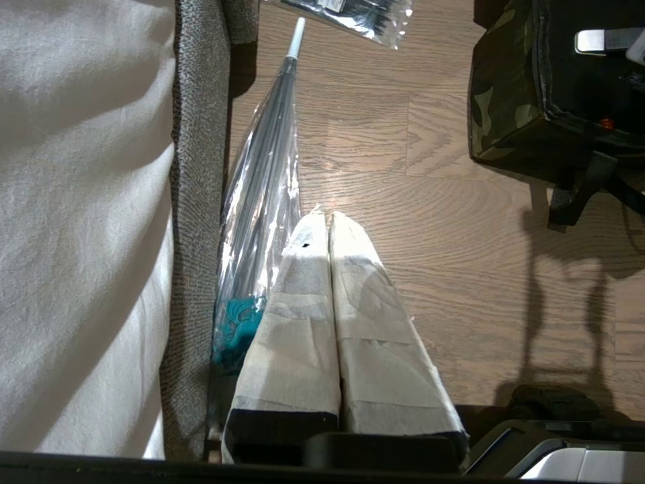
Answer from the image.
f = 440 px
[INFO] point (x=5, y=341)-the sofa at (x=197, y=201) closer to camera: Point (x=5, y=341).
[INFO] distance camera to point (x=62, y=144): 16.7 cm.
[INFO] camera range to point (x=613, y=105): 52.7 cm.
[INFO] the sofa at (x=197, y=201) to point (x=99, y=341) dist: 20.0 cm.
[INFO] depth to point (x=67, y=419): 16.8 cm.
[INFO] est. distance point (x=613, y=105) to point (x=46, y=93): 58.1 cm.
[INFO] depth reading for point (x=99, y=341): 18.8 cm.
